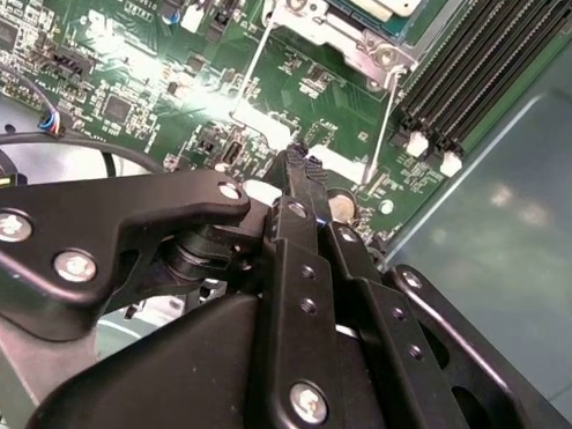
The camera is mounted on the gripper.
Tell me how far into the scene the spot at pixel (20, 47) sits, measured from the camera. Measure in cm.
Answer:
20.1 centimeters
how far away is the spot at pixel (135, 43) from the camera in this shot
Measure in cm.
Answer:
20.2 centimeters
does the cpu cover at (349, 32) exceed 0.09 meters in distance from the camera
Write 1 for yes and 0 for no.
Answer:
1
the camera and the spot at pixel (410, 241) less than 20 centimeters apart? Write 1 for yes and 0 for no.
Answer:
0
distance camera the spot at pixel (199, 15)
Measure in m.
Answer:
0.180 meters
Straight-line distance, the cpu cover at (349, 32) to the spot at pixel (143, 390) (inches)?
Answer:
6.9 inches
